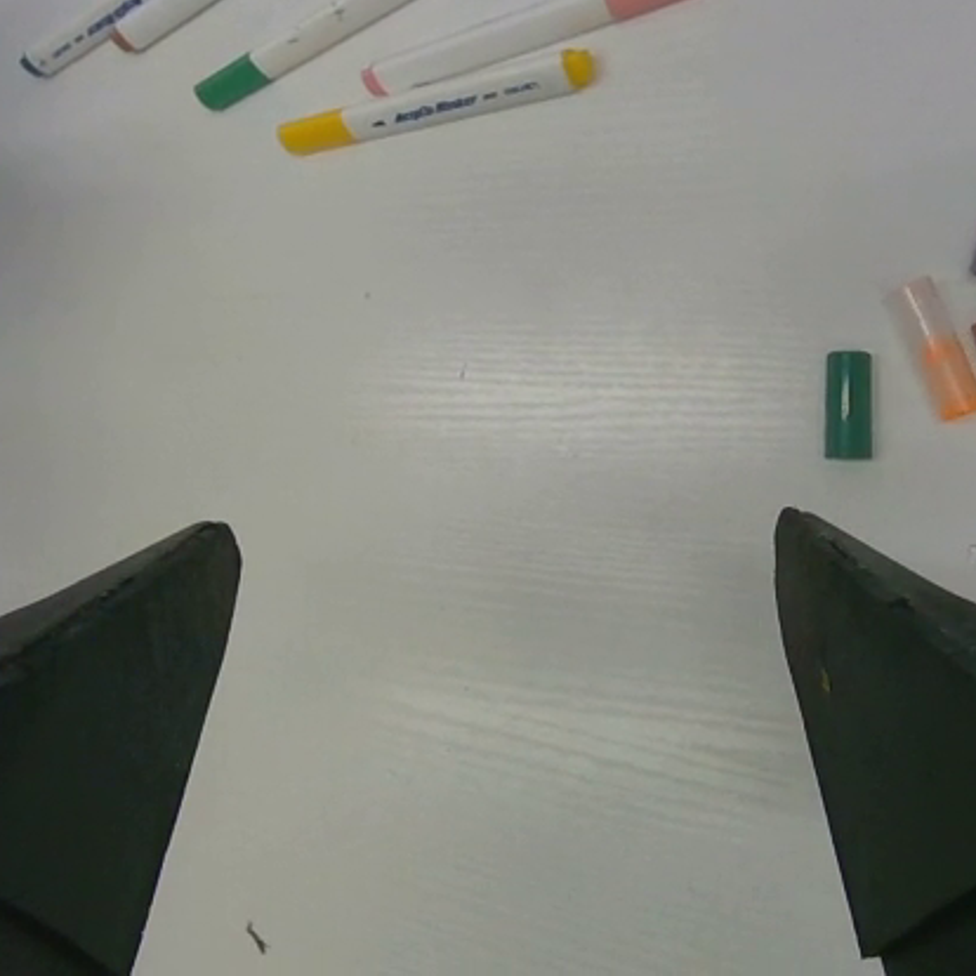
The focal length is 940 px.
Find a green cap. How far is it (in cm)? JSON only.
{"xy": [849, 406], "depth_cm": 25.5}
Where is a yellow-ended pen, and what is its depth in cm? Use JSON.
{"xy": [437, 102], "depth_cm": 31.5}
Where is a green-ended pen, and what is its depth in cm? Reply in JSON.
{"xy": [328, 17], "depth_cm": 33.4}
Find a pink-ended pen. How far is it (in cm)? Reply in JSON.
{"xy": [531, 22], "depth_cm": 30.1}
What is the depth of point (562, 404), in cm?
29.9
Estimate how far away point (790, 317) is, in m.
0.270
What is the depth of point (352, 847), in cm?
32.7
